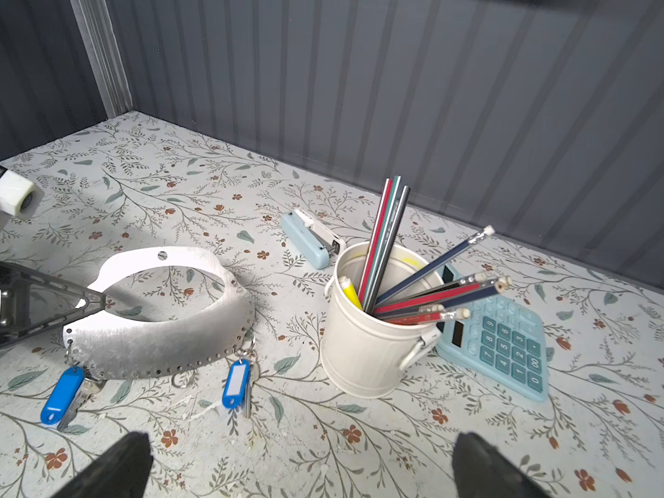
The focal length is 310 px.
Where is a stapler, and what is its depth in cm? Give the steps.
Location: (315, 240)
Edge pixels: (297, 249), (322, 224)
Apparent size = sqrt((322 - 297)^2 + (249 - 224)^2) = 35 px
Physical size ≈ 5.1 cm
Distance = focal length * physical size / apparent size = 310 * 5.1 / 35 = 45.2 cm
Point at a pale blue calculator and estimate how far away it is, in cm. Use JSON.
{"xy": [497, 342], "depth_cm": 34.7}
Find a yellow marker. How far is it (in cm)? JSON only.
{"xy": [345, 282], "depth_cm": 27.0}
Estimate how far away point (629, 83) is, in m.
0.378
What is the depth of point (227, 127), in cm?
68.4
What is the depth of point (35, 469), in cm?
25.1
